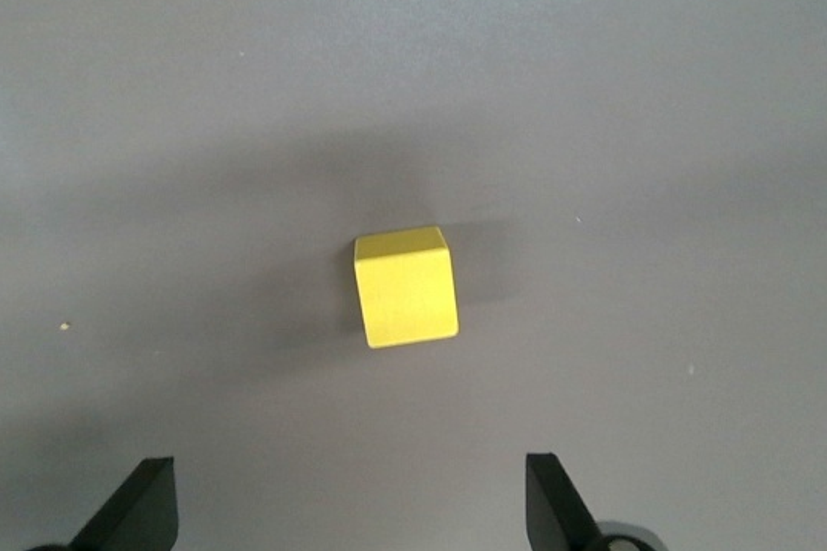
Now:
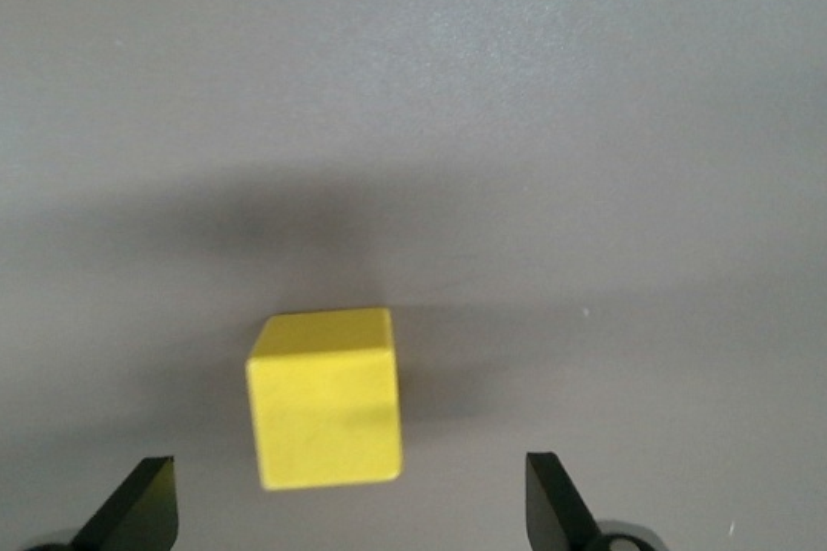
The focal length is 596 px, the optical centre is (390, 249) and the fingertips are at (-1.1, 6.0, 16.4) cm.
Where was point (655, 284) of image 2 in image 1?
[629, 198]
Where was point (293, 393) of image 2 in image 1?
[384, 282]
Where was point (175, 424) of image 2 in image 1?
[297, 316]
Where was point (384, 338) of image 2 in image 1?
[441, 242]
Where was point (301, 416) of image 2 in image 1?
[390, 298]
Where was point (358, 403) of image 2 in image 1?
[427, 286]
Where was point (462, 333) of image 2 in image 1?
[492, 240]
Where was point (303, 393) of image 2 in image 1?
[390, 282]
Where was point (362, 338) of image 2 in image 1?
[427, 243]
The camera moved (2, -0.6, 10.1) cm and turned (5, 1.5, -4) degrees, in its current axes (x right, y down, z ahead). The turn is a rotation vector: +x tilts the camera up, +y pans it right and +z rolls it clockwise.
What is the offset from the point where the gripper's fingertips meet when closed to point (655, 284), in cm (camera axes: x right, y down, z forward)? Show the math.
Same point in image 1: (629, 198)
Lens distortion: small
Corrected for the turn = (629, 198) rotated by (-5, -1.5, 4) degrees = (612, 266)
Disparity in x = 612 − 655 = -43 px
Pixels from centre = 612 − 390 = 222 px
Depth = (focal length × move right − pixels from centre × move ahead) ÷ disparity = (596 × 2 − 222 × 10.1) ÷ (-43) = (1192 − 2242.2) ÷ (-43) = -1050.2 ÷ (-43) = 24.4 cm
Right of the camera ≈ 11.0 cm
Down from the camera ≈ 1.5 cm
From the fingertips = (right, down, depth) − fingertips = (11.0, 1.5, 24.4) − (-1.1, 6.0, 16.4) = (12.1, -4.5, 8.0) cm
Between the fingers? no
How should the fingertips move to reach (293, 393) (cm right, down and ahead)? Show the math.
Same point in image 1: (384, 282)
Lens distortion: small
Corrected for the turn = (384, 282) rotated by (-5, -1.5, 4) degrees = (364, 334)
Disparity in x = 364 − 293 = 71 px
Pixels from centre = 364 − 390 = -26 px
Depth = (focal length × move right − pixels from centre × move ahead) ÷ disparity = (596 × 2 − (-26) × 10.1) ÷ 71 = (1192 − (-262.6)) ÷ 71 = 1454.6 ÷ 71 = 20.5 cm
Right of the camera = (x − centre x) × depth ÷ focal length = (293 − 390) × 20.5 ÷ 596 = -3.3 cm
Down from the camera = (y − centre y) × depth ÷ focal length = (393 − 249) × 20.5 ÷ 596 = 5.0 cm
From the fingertips = (right, down, depth) − fingertips = (-3.3, 5.0, 20.5) − (-1.1, 6.0, 16.4) = (-2.2, -1.0, 4.1) cm
Between the fingers? no
